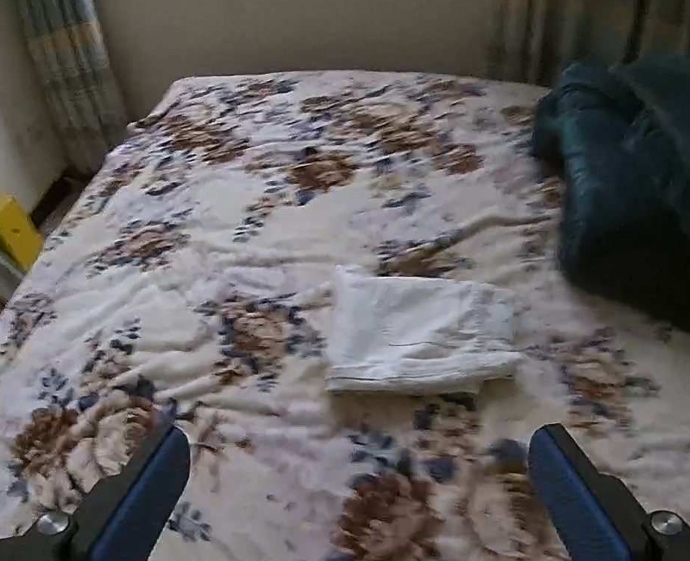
How far away does the surface at (472, 198) sit from the point where this was shot in m?
Answer: 0.947 meters.
Which one's further back, the surface at (8, 216) or the surface at (51, 478)?
Answer: The surface at (8, 216).
Q: distance between the surface at (56, 379) and the surface at (285, 286) in m?
Answer: 0.463 meters.
Camera-to-surface at (623, 178) range in m?
Answer: 0.704 meters.
Estimate the camera's range to the surface at (285, 286). Use m.
Answer: 0.807 meters.
If I'm looking through this camera, how far away is the surface at (531, 274) in m?
Answer: 0.803 meters.
depth of the surface at (56, 379)
Use m.
Answer: 0.692 meters.
